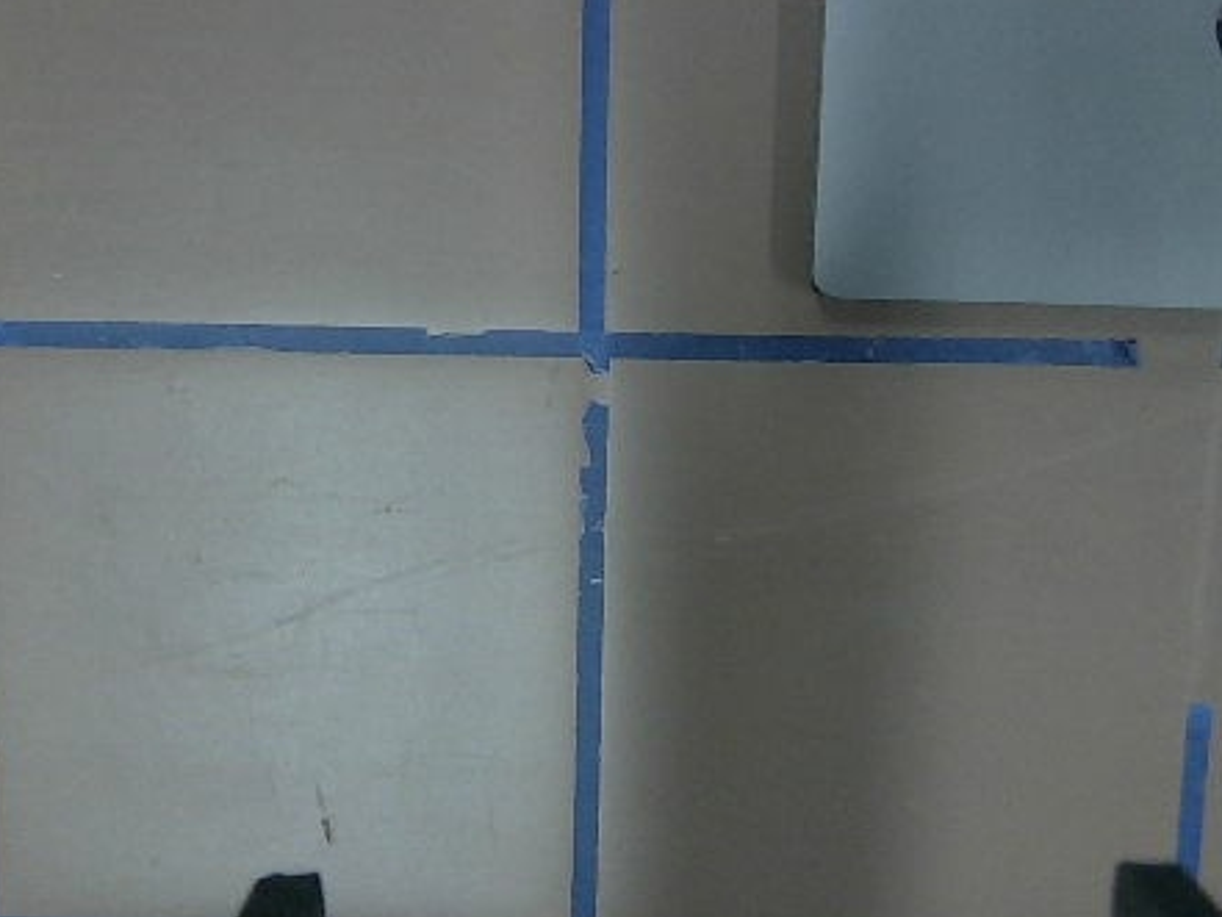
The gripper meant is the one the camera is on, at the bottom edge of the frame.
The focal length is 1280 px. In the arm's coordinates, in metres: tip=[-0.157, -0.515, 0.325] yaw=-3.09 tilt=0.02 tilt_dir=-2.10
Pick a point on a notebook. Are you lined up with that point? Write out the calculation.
Notebook: pixel (1159, 42)
Going straight down, the gripper lands at: (639, 503)
Gap right in the picture ~ 0.190 m
Gap up in the picture ~ 0.166 m
Picture right, in the arm's axes = (cos(yaw), sin(yaw)) = (cos(-3.09), sin(-3.09)) = (-0.999, -0.052)
Picture up, in the arm's axes = (-sin(yaw), cos(yaw)) = (0.052, -0.999)
Move = gap right * picture right + gap up * picture up = 0.190 * (-0.999, -0.052) + 0.166 * (0.052, -0.999) = (-0.181, -0.176) m
New position = tip + move = (-0.157, -0.515) + (-0.181, -0.176) = (-0.338, -0.691) m
Length of the move = sqrt((-0.181)**2 + (-0.176)**2) = 0.252 m
Lined up (within 0.02 m)? 0.252 >= 0.02, so no
